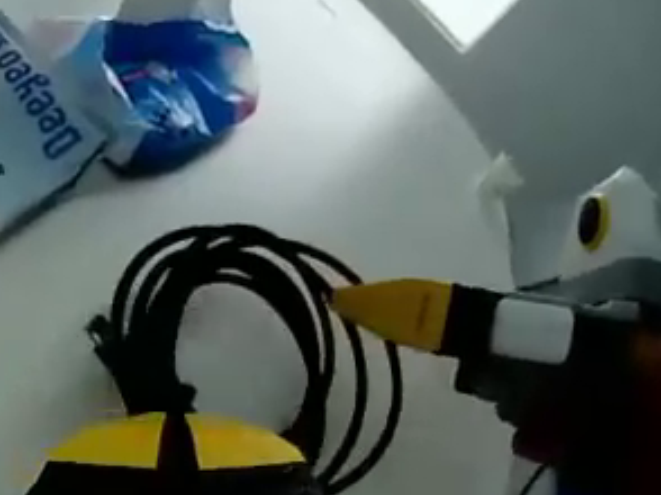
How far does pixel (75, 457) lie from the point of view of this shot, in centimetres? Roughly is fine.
8 cm

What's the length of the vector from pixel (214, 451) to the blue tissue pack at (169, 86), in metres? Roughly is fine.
0.19 m

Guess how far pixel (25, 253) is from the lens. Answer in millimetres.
146 mm

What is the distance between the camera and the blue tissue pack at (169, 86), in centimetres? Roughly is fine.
22 cm

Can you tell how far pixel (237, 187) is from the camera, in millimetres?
257 mm

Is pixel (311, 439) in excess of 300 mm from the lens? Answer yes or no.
no

